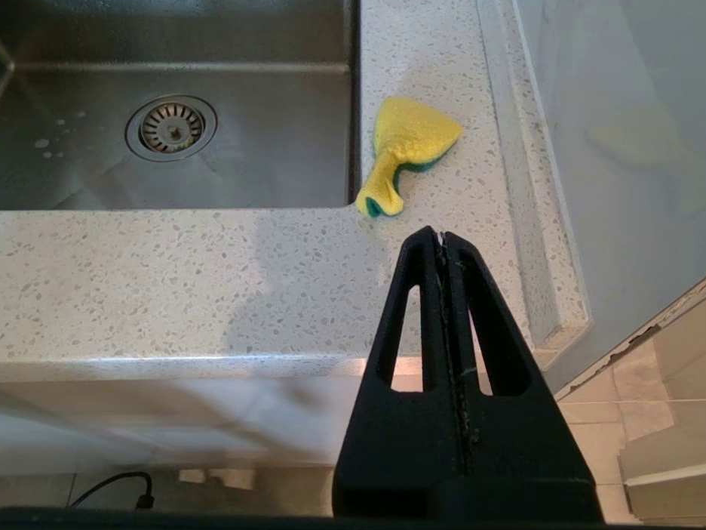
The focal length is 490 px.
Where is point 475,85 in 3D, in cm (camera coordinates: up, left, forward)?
(14.4, -9.8, 38.2)

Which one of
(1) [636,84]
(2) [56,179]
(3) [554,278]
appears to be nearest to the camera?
(1) [636,84]

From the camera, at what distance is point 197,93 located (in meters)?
0.686

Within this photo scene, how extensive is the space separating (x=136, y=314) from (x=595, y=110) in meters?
0.288

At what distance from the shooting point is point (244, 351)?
29.3 cm

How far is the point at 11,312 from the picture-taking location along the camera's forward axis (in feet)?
1.018

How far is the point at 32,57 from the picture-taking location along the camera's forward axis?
27.01 inches

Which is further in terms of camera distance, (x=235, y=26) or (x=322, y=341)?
(x=235, y=26)

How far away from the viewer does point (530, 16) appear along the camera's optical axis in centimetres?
32.9

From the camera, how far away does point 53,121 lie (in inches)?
26.49

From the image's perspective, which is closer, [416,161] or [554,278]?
[554,278]

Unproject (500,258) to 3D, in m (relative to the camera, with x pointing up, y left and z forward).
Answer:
(0.004, -0.097, 0.312)

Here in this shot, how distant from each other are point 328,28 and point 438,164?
1.243ft

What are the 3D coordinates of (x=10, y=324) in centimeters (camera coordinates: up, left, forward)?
(-3.6, 20.4, 30.7)

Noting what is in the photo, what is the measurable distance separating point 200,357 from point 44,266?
0.123 m

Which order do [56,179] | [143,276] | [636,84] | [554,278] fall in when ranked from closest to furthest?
[636,84] < [554,278] < [143,276] < [56,179]

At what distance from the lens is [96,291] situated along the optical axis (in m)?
0.314

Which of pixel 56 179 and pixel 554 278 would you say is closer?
pixel 554 278

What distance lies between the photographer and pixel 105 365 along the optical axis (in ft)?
0.981

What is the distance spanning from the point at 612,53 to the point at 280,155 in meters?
0.471

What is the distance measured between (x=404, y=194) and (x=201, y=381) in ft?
0.610

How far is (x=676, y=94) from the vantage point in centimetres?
17.7

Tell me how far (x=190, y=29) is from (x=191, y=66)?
57mm
